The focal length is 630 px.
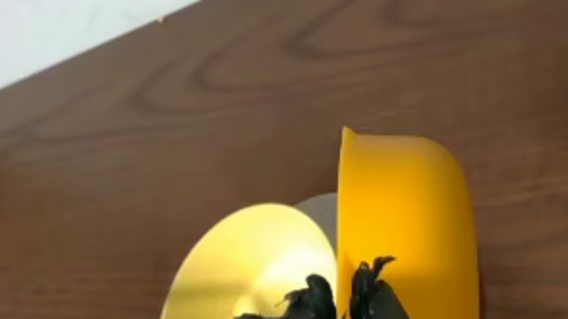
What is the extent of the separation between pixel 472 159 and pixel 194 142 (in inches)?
10.19

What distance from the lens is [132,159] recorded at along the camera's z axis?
1.942ft

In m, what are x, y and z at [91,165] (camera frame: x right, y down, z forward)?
(-0.188, 0.004, 0.632)

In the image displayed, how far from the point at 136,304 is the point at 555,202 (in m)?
0.32

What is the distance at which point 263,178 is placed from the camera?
0.47 m

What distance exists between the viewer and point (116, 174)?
597 mm

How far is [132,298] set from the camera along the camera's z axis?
0.51 metres

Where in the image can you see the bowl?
[236,300]

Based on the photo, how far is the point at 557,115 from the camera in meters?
0.34

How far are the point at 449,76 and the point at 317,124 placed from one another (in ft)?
0.34

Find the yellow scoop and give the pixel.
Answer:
[406, 232]

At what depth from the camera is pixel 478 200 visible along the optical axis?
355 mm

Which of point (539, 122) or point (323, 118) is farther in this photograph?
point (323, 118)

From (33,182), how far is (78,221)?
118 mm

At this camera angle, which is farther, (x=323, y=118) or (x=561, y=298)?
(x=323, y=118)

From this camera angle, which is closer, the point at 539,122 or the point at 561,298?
the point at 561,298

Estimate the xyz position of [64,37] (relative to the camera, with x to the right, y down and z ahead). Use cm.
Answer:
(-25.2, -14.2, 73.2)

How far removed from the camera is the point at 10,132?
0.78 m

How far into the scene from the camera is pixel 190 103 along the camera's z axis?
22.56 inches
